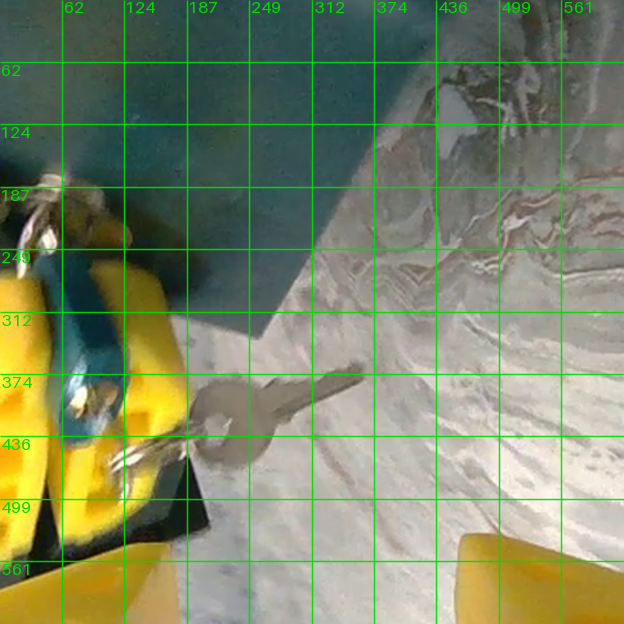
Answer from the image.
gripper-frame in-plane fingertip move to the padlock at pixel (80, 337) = 3.6 centimeters left; 1.8 centimeters up
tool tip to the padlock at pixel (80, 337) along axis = 2.9 centimeters
